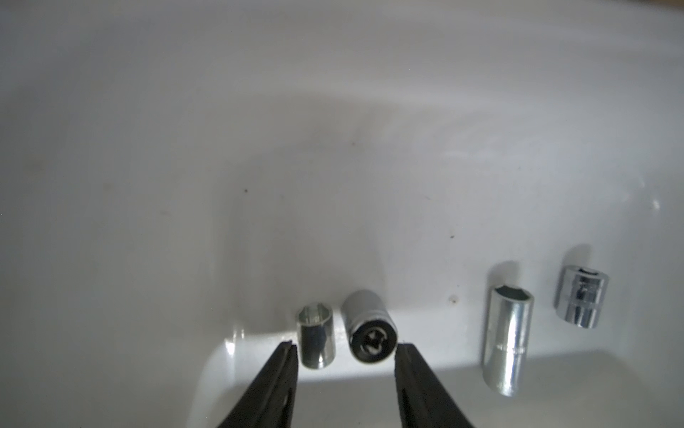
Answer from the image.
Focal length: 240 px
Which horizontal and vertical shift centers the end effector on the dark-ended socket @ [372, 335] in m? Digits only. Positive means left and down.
-0.010, -0.009

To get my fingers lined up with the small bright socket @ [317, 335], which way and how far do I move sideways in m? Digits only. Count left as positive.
0.011

